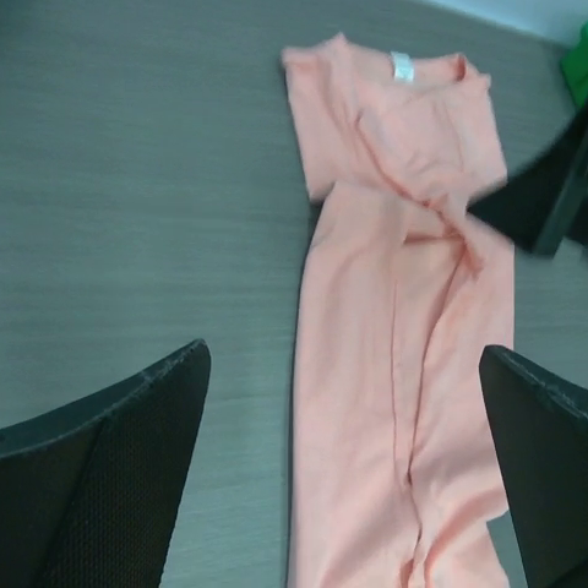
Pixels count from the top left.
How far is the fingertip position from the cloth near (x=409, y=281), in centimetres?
The cloth near (x=409, y=281) is located 32.4 cm from the end effector's fingertips.
